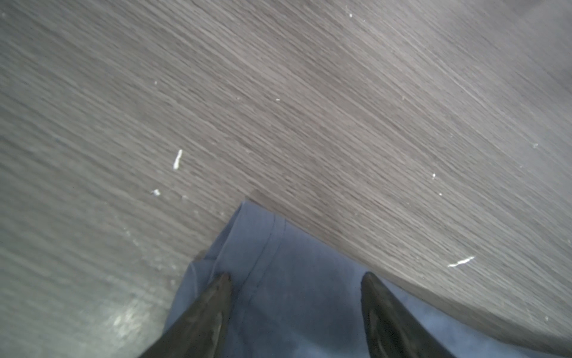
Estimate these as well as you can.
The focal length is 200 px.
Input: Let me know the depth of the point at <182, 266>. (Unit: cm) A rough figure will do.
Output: ~10 cm
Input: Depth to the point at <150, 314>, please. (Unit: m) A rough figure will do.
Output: ~0.09 m
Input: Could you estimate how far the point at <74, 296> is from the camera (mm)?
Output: ~85 mm
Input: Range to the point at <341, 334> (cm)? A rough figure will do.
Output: ~11 cm
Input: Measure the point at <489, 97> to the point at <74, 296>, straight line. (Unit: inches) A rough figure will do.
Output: ~11 in
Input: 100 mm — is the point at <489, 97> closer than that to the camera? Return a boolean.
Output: False
